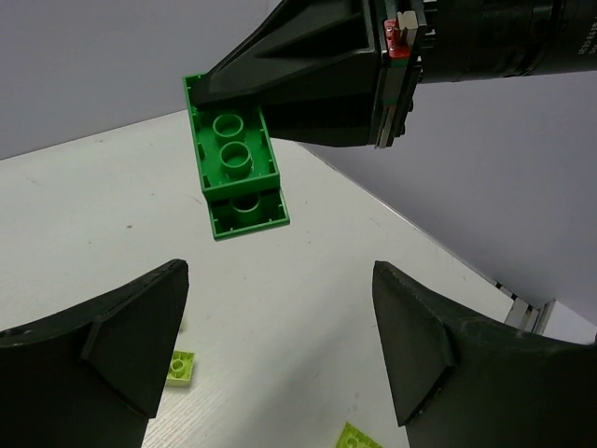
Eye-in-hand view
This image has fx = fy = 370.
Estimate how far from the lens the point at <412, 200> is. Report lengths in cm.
71.5 centimetres
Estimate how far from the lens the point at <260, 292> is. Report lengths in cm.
49.7 centimetres
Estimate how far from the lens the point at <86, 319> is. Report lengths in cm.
8.5 centimetres
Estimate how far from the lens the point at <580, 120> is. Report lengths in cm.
49.9 centimetres
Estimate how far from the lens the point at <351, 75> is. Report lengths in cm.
14.5 centimetres
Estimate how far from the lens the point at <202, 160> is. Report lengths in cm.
15.0 centimetres
